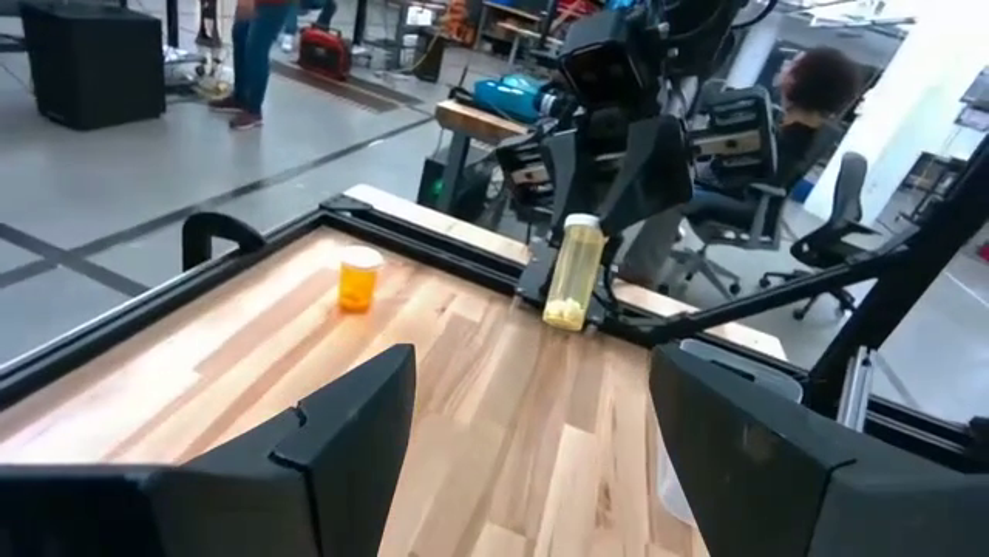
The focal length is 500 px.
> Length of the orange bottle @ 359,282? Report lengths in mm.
Roughly 76 mm
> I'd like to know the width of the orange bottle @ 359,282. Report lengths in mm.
Roughly 43 mm
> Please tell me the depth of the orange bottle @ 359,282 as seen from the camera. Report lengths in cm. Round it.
Roughly 57 cm
